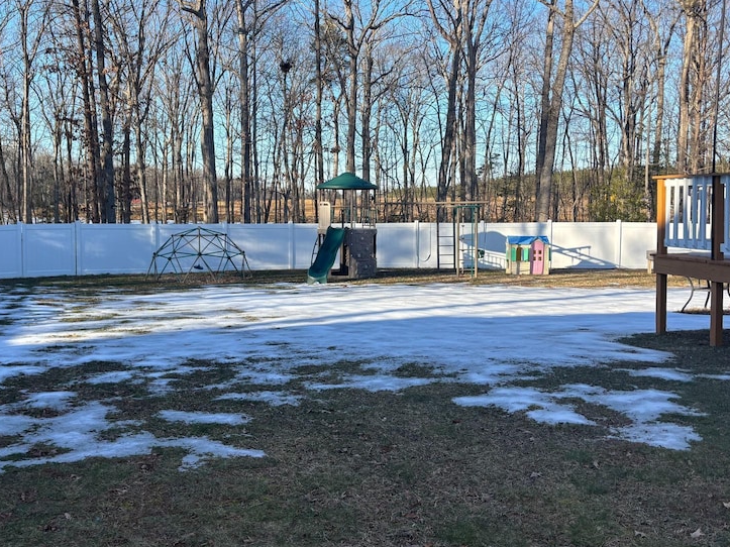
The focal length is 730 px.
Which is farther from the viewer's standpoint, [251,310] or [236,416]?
[251,310]

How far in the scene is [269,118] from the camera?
3893 cm

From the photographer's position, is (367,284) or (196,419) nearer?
(196,419)

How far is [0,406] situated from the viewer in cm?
512

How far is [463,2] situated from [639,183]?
9795mm

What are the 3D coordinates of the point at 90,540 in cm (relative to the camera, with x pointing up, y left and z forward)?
(-110, 114, 301)

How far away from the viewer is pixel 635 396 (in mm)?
5511

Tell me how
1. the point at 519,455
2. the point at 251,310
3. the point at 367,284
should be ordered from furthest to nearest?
the point at 367,284, the point at 251,310, the point at 519,455

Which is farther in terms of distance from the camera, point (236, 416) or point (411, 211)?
point (411, 211)

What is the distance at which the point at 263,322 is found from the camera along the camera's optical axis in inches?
382

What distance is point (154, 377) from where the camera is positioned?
611 centimetres

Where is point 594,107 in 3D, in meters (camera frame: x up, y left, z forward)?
(8.49, -11.67, 37.53)

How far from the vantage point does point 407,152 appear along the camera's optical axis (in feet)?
135

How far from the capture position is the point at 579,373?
6302 mm

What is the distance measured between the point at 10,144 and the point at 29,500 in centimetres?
4152

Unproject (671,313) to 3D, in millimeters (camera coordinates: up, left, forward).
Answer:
(-561, -4382, 10717)

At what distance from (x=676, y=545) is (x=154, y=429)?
3004 millimetres

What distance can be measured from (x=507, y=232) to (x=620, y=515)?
18.7 m

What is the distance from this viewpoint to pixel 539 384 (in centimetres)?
590

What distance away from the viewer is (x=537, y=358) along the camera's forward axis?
23.0ft

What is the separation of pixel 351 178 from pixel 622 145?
21.6 metres

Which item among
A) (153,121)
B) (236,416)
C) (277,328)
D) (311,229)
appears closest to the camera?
(236,416)

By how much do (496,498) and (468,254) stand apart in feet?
58.8
